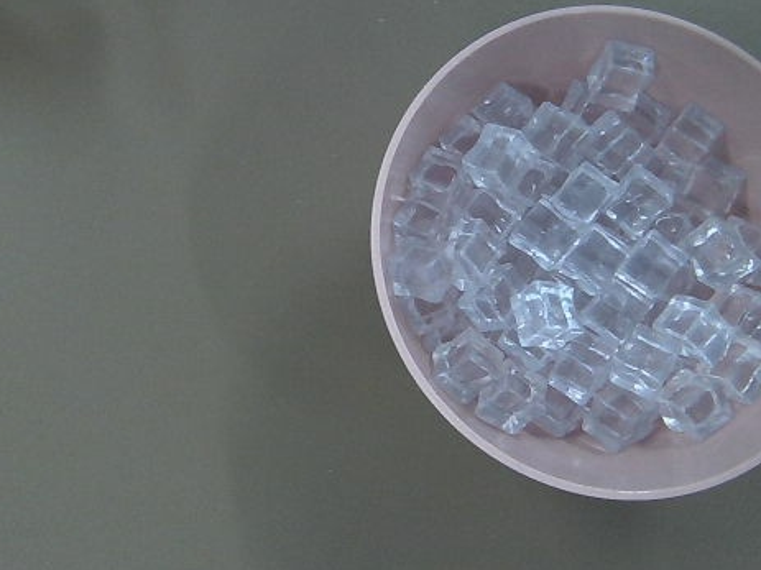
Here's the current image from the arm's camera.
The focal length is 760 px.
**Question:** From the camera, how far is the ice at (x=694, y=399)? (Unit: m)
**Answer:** I'd estimate 0.325 meters.

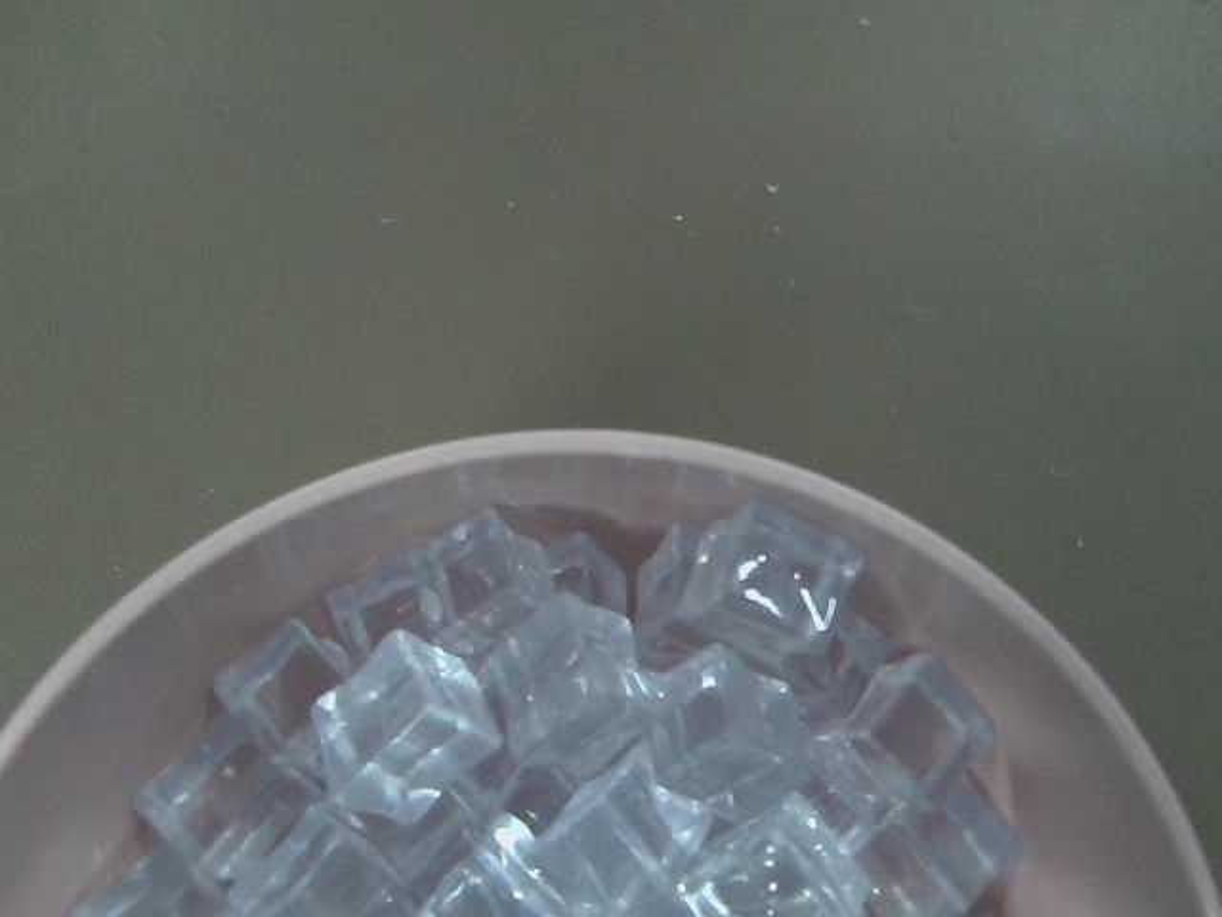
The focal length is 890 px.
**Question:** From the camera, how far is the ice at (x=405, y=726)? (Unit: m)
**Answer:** I'd estimate 0.162 meters.

